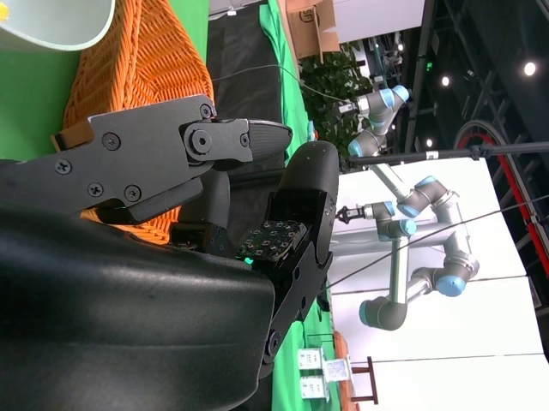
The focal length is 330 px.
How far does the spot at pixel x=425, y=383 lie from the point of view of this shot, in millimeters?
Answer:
Approximately 1654 millimeters
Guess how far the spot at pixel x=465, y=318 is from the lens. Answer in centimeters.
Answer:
Approximately 169.8 centimeters
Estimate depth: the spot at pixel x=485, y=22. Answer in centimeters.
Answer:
Approximately 404.1 centimeters
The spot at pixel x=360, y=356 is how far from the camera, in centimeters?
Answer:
Approximately 177.6 centimeters
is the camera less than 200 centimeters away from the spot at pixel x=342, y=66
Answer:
No
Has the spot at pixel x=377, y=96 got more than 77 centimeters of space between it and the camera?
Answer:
Yes
